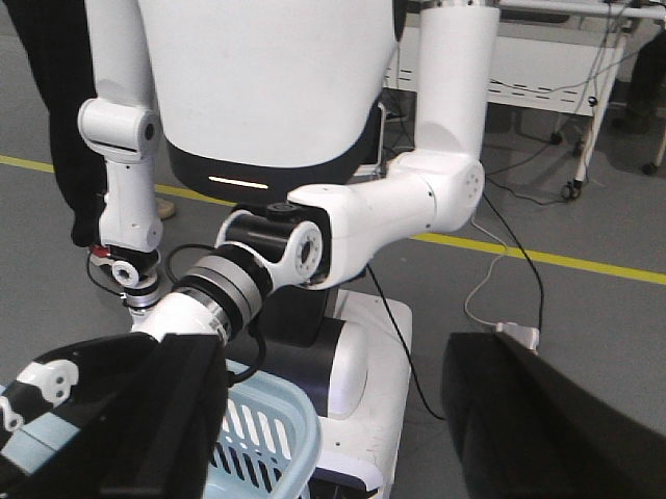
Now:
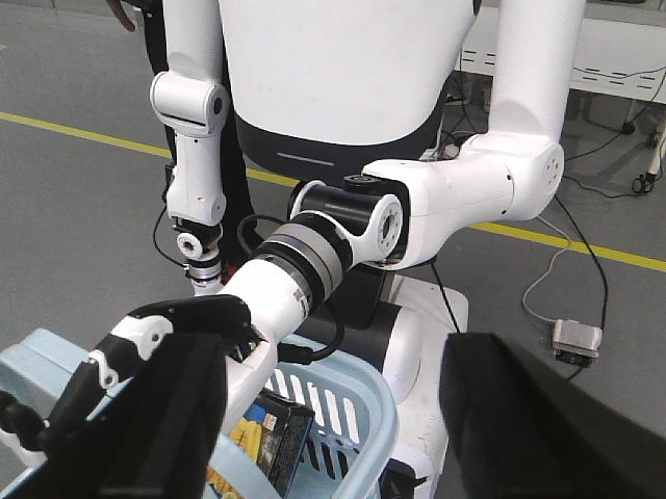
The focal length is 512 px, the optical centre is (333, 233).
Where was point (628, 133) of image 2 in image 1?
[555, 143]
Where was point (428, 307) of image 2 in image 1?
[373, 319]
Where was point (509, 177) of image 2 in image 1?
[430, 194]
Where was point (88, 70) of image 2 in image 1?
[18, 93]
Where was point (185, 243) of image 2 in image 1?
[120, 271]
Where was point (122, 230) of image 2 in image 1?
[58, 258]
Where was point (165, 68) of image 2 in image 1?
[94, 95]
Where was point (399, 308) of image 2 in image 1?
[343, 322]
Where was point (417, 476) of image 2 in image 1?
[368, 488]
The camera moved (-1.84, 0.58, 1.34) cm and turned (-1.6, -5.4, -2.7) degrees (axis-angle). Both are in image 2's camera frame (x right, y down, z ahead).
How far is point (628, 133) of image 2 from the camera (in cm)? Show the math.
Same point in image 1: (555, 143)
Lens distortion: small
With the camera's turn undone = (555, 143) rotated by (1.6, 5.4, 2.7) degrees = (621, 136)
Shift in x = 621 - 628 = -7 px, too small to triangulate
Depth ≈ 249.8 cm
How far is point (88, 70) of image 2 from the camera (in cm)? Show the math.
Same point in image 1: (18, 93)
Lens distortion: small
With the camera's turn undone = (18, 93) rotated by (1.6, 5.4, 2.7) degrees = (86, 72)
Shift in x = 86 - 88 = -2 px, too small to triangulate
Depth ≈ 299.6 cm
